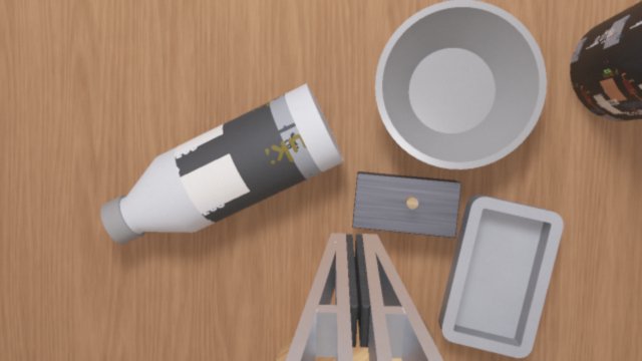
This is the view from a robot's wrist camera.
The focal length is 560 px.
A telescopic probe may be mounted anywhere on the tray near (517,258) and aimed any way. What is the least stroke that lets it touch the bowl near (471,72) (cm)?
3

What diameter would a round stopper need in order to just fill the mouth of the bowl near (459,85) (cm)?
9

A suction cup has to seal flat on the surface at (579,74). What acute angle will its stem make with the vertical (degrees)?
90

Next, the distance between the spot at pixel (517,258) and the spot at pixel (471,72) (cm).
13

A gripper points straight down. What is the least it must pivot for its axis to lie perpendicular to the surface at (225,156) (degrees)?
12

